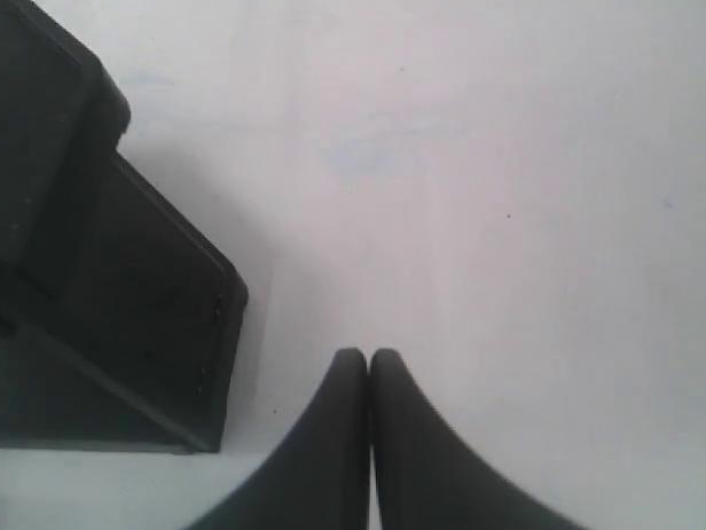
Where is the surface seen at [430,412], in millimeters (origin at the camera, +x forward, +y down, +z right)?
(89, 23, 12)

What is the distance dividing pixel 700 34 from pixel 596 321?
0.834ft

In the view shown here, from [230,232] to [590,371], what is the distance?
0.235 meters

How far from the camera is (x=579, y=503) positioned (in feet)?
0.911

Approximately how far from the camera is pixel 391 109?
416 millimetres

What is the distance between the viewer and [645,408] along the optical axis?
0.964 ft

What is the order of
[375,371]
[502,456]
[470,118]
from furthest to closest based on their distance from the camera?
[470,118] → [502,456] → [375,371]

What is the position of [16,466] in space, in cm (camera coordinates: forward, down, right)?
(32.3, 11.2, -18.7)

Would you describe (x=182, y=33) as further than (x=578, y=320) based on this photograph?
Yes

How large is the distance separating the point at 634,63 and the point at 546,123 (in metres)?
0.086

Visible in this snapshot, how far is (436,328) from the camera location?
328 millimetres

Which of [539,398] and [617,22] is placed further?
[617,22]

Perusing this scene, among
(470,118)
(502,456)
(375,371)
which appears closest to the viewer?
(375,371)

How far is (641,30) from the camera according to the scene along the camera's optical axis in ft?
1.388

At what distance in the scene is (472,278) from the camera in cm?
34.1

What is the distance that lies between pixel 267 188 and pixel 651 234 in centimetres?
24.7

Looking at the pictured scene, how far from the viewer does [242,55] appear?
46.8 centimetres

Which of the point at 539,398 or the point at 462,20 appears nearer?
the point at 539,398

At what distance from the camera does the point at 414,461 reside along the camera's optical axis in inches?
2.99

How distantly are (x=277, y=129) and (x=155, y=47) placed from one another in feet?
0.516

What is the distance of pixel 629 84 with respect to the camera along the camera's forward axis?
399mm

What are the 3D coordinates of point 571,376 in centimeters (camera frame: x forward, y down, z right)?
(30.6, 6.0, 11.7)

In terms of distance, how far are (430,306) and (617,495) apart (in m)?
0.131
